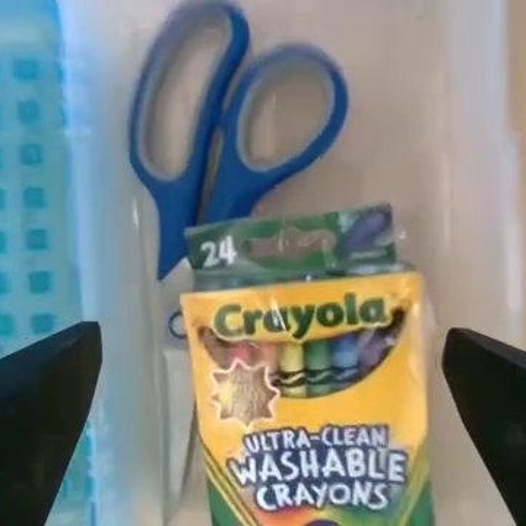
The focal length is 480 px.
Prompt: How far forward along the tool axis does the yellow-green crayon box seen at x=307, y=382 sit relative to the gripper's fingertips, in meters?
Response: about 0.026 m

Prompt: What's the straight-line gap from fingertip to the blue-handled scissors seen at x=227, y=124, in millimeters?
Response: about 95 mm

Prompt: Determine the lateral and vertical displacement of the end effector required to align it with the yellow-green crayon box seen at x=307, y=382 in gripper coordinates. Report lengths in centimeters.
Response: 1.3 cm to the right, then 2.6 cm down

